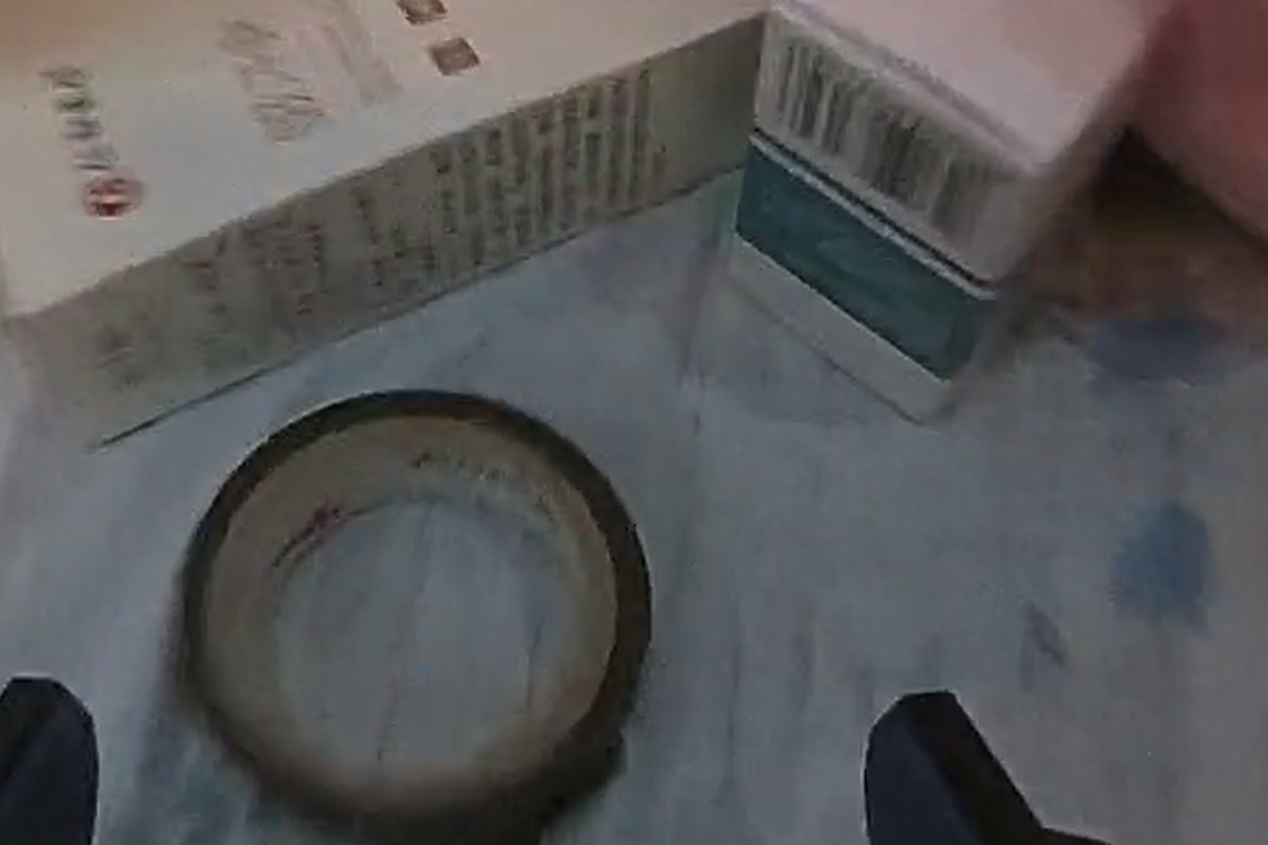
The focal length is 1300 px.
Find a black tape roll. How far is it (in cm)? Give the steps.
Pixel: (360, 455)
Edge pixels: (360, 838), (468, 396)
Size in the image = sqrt((468 - 360)^2 + (838 - 396)^2) = 455 px
Actual size: about 5.6 cm
Depth = focal length * actual size / size in the image = 1300 * 5.6 / 455 = 16.0 cm
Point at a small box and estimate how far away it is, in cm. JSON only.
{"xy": [265, 94], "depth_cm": 16.4}
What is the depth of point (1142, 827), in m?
0.146
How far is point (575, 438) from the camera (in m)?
0.177
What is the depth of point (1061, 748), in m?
0.152
